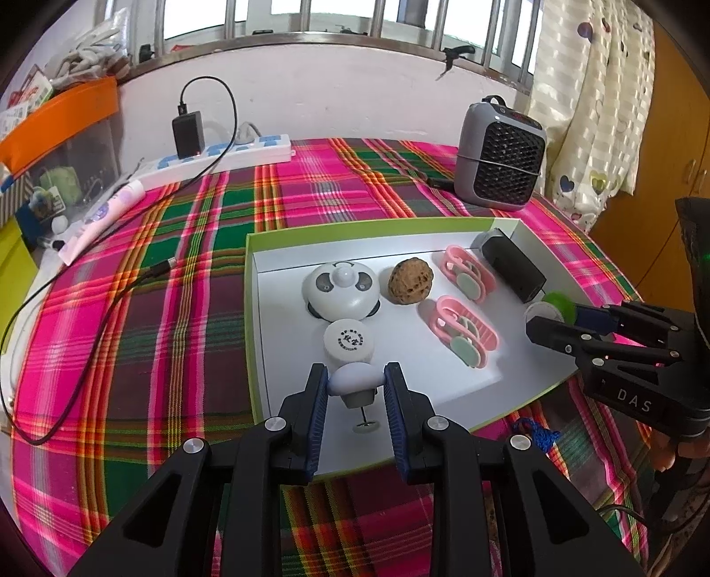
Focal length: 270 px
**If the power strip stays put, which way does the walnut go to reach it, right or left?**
left

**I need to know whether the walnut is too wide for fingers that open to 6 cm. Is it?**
no

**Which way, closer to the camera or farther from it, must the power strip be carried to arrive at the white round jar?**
closer

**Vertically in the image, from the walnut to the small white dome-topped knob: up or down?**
down

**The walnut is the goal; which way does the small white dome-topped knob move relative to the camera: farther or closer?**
farther

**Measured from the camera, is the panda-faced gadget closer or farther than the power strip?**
closer

